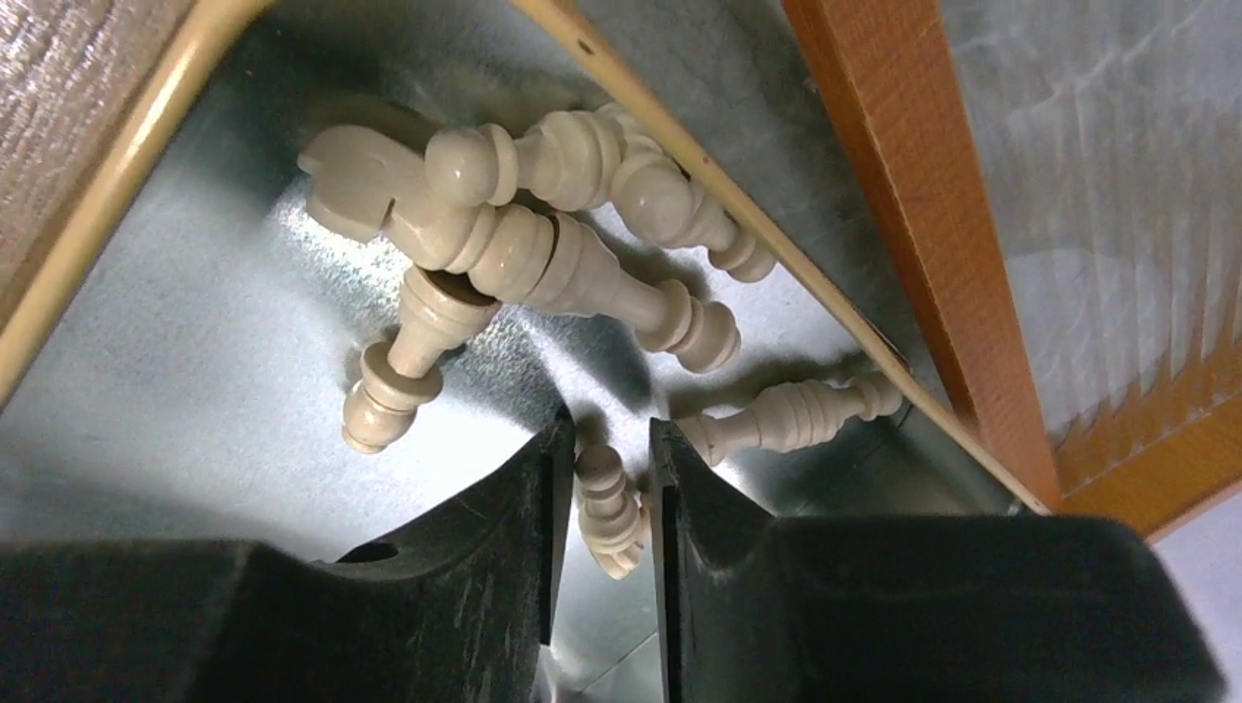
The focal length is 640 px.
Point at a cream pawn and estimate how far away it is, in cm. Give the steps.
Pixel: (796, 416)
Endpoints: (782, 384), (797, 446)
Span in the image = √((797 − 782)² + (446 − 384)²) = 64 px
True span ≈ 1.5 cm
Depth = focal length × true span ÷ span in the image = 640 × 1.5 ÷ 64 = 15.0 cm
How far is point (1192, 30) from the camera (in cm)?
14.0
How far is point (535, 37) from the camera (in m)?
0.100
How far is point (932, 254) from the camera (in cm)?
12.2
